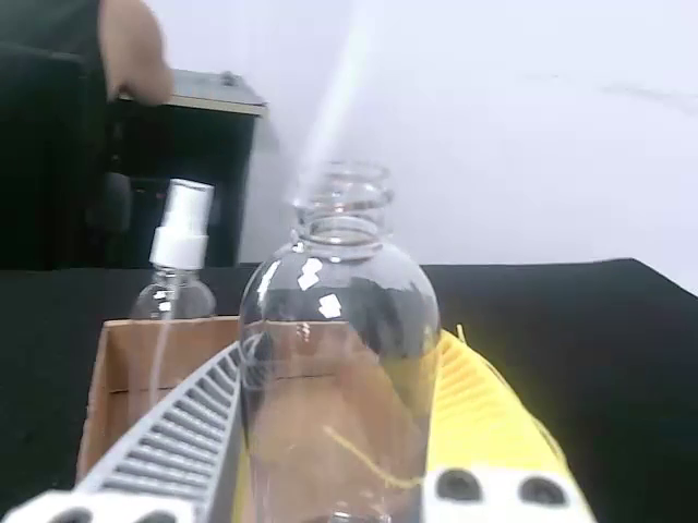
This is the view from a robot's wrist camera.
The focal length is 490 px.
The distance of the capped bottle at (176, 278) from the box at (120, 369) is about 102mm.
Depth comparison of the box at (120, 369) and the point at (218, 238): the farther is the point at (218, 238).
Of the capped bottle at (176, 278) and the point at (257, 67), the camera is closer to the capped bottle at (176, 278).
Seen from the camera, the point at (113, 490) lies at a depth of 76mm.
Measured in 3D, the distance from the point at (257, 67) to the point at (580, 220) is 1333mm.
